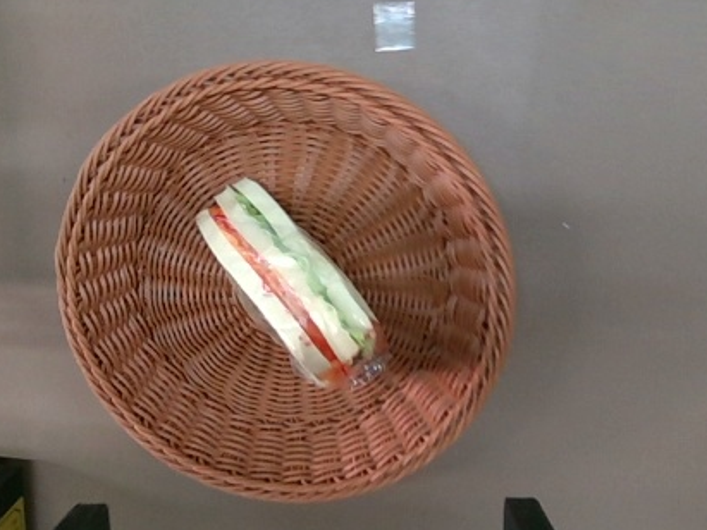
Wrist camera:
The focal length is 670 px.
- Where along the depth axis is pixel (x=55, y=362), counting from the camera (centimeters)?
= 50.9
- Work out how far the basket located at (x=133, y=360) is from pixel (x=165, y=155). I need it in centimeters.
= 14.6
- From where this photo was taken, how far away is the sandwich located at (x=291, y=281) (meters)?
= 0.382
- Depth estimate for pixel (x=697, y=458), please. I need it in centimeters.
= 49.4
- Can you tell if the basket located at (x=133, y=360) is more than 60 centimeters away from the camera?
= no
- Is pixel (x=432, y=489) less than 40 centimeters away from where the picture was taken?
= no
